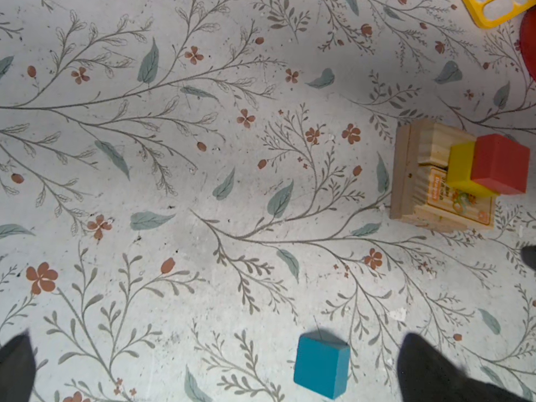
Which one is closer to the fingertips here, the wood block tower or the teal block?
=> teal block
